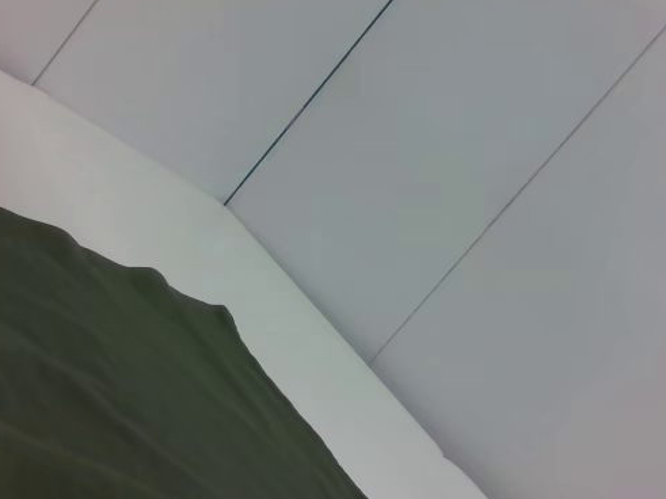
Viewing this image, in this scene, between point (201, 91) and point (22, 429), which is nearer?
point (22, 429)

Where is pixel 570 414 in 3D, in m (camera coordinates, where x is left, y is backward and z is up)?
(-0.270, -0.958, -0.188)

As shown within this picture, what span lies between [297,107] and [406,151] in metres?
0.203

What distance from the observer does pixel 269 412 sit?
0.629 m

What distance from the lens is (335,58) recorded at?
4.134 feet

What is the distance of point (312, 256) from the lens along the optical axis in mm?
1208

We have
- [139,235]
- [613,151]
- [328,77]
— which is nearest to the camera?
[139,235]

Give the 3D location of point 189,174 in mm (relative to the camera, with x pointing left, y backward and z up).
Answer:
(216, -1238, 114)

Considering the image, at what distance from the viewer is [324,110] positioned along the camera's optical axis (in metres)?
1.262

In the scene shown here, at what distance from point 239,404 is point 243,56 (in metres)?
0.690

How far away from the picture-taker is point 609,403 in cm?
94.0

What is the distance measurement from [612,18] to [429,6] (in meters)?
0.263

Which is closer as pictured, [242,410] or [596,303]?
[242,410]

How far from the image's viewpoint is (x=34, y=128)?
2.833 ft

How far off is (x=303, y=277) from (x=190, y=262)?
368 mm

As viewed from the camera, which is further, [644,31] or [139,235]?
[644,31]

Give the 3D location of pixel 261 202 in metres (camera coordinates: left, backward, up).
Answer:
(0.112, -1.282, 0.073)

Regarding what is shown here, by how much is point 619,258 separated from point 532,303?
11.2 cm

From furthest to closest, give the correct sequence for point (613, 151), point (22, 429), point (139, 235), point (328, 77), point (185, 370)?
point (328, 77)
point (613, 151)
point (139, 235)
point (185, 370)
point (22, 429)

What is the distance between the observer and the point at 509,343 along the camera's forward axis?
1020 millimetres

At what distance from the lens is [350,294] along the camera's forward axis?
115.7cm

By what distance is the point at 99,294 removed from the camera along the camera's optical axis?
585 millimetres

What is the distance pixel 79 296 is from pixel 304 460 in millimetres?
198
